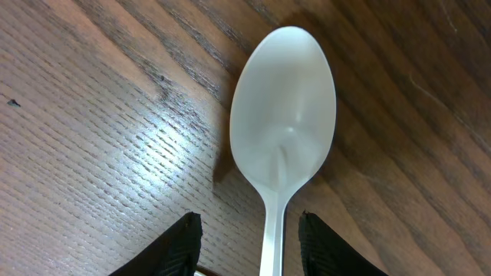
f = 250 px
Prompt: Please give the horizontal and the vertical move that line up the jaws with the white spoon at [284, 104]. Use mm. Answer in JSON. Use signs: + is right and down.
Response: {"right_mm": 15, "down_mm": -42}

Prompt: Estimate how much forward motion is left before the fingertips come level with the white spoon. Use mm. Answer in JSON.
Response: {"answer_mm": 19}

